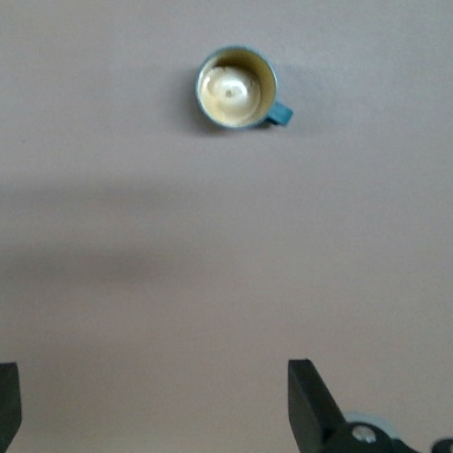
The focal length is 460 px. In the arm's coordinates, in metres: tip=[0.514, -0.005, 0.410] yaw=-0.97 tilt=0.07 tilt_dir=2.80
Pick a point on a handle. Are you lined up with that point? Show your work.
Handle: pixel (278, 116)
Spot straight below the gripper: (192, 197)
Offset right in the picture ~ 0.098 m
Offset up in the picture ~ 0.098 m
Picture right, in the arm's axes = (cos(yaw), sin(yaw)) = (cos(-0.97), sin(-0.97)) = (0.565, -0.825)
Picture up, in the arm's axes = (-sin(yaw), cos(yaw)) = (0.825, 0.565)
Move = offset right * picture right + offset up * picture up = 0.098 * (0.565, -0.825) + 0.098 * (0.825, 0.565) = (0.136, -0.025) m
Goal = tip + move = (0.514, -0.005) + (0.136, -0.025) = (0.650, -0.030) m
Length of the move = sqrt(0.136**2 + (-0.025)**2) = 0.138 m
Lined up (within 0.02 m)? 0.138 >= 0.02, so no
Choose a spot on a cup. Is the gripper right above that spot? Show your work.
Cup: pixel (236, 84)
Spot straight below the gripper: (192, 197)
Offset right in the picture ~ 0.054 m
Offset up in the picture ~ 0.137 m
Picture right, in the arm's axes = (cos(yaw), sin(yaw)) = (cos(-0.97), sin(-0.97)) = (0.565, -0.825)
Picture up, in the arm's axes = (-sin(yaw), cos(yaw)) = (0.825, 0.565)
Move = offset right * picture right + offset up * picture up = 0.054 * (0.565, -0.825) + 0.137 * (0.825, 0.565) = (0.144, 0.033) m
Goal = tip + move = (0.514, -0.005) + (0.144, 0.033) = (0.658, 0.028) m
Length of the move = sqrt(0.144**2 + 0.033**2) = 0.148 m
Lined up (within 0.02 m)? 0.148 >= 0.02, so no
